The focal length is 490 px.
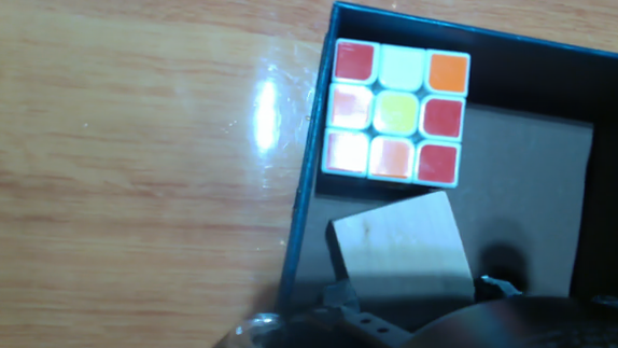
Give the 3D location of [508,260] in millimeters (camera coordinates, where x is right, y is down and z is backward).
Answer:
(105, 45, -252)

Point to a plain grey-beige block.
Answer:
[401, 249]

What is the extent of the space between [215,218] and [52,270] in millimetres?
84

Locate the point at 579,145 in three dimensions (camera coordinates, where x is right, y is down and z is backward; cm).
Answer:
(14.5, -1.5, -25.7)

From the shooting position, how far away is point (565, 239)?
0.254 meters

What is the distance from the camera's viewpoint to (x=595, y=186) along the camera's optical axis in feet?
0.825

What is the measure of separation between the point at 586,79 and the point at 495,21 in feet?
0.232

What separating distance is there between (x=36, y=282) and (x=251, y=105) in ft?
0.454

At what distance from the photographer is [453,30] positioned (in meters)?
0.186

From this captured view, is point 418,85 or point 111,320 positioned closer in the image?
point 418,85

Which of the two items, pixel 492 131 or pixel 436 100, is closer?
pixel 436 100

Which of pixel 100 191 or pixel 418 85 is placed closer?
pixel 418 85

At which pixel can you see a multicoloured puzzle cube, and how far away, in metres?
(398,112), 0.198 metres

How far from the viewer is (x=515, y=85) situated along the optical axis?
231 mm

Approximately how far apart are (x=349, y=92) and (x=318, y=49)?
0.229ft

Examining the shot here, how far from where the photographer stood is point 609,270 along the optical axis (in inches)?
8.83

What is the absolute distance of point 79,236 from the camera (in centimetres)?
24.9

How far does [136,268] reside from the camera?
0.249 meters

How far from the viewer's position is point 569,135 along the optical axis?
0.257 m
